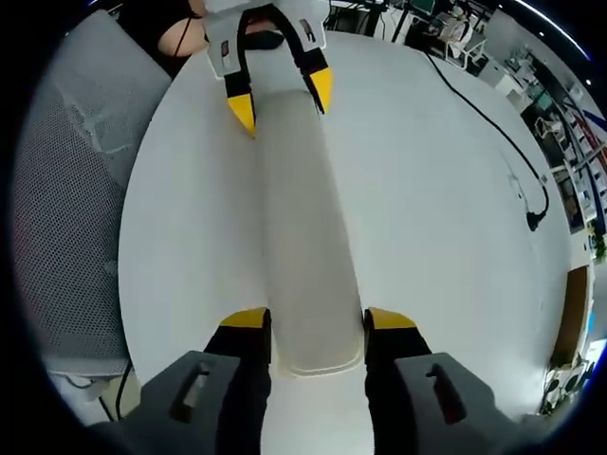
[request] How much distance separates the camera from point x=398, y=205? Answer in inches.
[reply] I'd estimate 6.9 inches.
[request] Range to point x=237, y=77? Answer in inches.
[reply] Roughly 5.0 inches from the viewpoint.
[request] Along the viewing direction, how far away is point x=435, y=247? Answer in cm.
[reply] Depth: 16.6 centimeters.
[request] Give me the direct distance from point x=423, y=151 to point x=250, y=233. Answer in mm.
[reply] Looks like 210 millimeters.
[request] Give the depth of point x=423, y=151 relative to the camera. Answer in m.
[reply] That's 0.205 meters.
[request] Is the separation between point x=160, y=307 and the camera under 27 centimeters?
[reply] Yes
